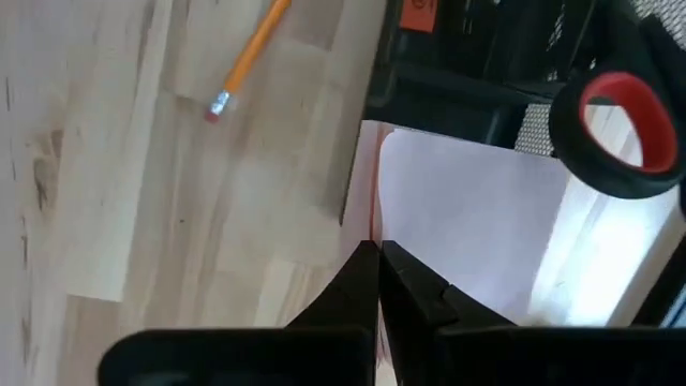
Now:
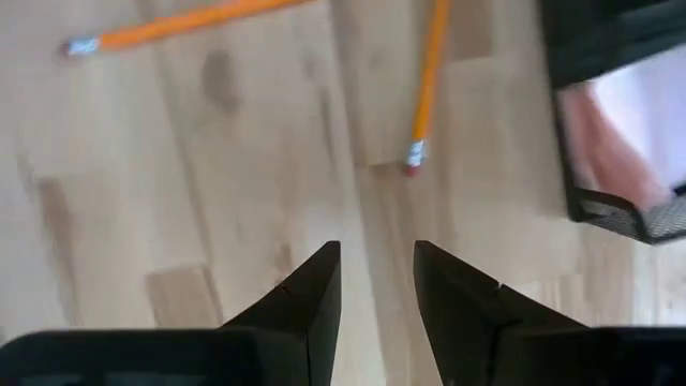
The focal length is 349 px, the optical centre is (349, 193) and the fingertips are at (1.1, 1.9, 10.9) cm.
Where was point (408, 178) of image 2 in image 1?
[207, 122]
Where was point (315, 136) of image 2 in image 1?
[129, 40]
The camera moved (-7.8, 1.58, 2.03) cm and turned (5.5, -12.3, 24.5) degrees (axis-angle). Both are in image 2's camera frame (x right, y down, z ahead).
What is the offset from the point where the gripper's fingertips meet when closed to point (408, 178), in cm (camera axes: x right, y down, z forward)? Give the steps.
In image 1: (207, 122)
Lens distortion: small
Corrected for the turn = (207, 122) rotated by (-5.5, 12.3, -24.5) degrees = (279, 204)
Disparity in x = 279 − 408 = -129 px
Pixels from centre = 279 − 349 = -70 px
Depth = (focal length × move right − pixels from centre × move ahead) ÷ disparity = (349 × (-7.8) − (-70) × 2.03) ÷ (-129) = (-2722.2 − (-142.1)) ÷ (-129) = -2580.1 ÷ (-129) = 20.0 cm
Right of the camera = (x − centre x) × depth ÷ focal length = (408 − 349) × 20.0 ÷ 349 = 3.4 cm
Down from the camera = (y − centre y) × depth ÷ focal length = (178 − 193) × 20.0 ÷ 349 = -0.9 cm
Offset = (right, down, depth) − fingertips = (3.4, -0.9, 20.0) − (1.1, 1.9, 10.9) = (2.3, -2.8, 9.1) cm
Is that point where the fingertips would close? no
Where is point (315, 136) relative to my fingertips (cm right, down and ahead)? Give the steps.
In image 1: (129, 40)
Lens distortion: small
Corrected for the turn = (129, 40) rotated by (-5.5, 12.3, -24.5) degrees = (195, 167)
Disparity in x = 195 − 315 = -120 px
Pixels from centre = 195 − 349 = -154 px
Depth = (focal length × move right − pixels from centre × move ahead) ÷ disparity = (349 × (-7.8) − (-154) × 2.03) ÷ (-120) = (-2722.2 − (-312.62)) ÷ (-120) = -2409.58 ÷ (-120) = 20.1 cm
Right of the camera = (x − centre x) × depth ÷ focal length = (315 − 349) × 20.1 ÷ 349 = -2.0 cm
Down from the camera = (y − centre y) × depth ÷ focal length = (136 − 193) × 20.1 ÷ 349 = -3.3 cm
Offset = (right, down, depth) − fingertips = (-2.0, -3.3, 20.1) − (1.1, 1.9, 10.9) = (-3.1, -5.2, 9.2) cm
Is that point where the fingertips would close? no
